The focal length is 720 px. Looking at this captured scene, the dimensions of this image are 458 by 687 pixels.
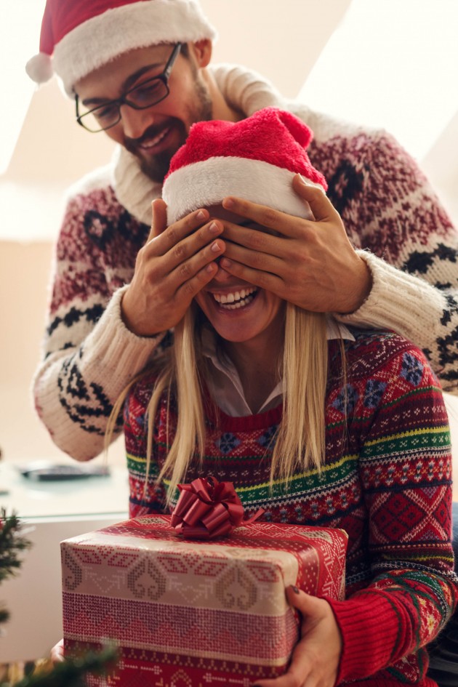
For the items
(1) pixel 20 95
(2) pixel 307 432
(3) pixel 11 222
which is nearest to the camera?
(2) pixel 307 432

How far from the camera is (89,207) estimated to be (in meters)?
1.58

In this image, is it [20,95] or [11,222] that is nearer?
[20,95]

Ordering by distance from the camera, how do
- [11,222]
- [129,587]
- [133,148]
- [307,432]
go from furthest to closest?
1. [11,222]
2. [133,148]
3. [307,432]
4. [129,587]

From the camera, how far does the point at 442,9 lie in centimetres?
190

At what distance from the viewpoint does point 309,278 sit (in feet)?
3.38

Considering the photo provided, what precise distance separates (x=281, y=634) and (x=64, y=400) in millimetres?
779

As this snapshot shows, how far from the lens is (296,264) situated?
3.35 ft

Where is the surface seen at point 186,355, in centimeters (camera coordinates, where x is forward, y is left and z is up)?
(117, 7, -2)

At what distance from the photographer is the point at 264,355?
46.3 inches

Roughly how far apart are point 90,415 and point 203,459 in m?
0.34

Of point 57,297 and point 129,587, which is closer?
point 129,587

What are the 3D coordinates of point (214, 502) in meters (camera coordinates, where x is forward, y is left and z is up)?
(0.85, 0.02, -0.19)

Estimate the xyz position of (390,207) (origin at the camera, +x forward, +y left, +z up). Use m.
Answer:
(1.35, -0.30, 0.25)

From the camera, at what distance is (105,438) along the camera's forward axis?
140 cm

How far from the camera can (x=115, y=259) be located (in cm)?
155

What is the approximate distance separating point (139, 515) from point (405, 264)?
2.15 ft

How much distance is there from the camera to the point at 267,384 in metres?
1.18

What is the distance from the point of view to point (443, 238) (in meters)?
1.33

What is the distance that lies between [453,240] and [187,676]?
3.00 ft

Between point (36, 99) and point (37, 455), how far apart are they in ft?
4.11

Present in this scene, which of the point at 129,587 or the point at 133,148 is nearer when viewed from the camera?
the point at 129,587

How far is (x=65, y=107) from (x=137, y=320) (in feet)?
3.58
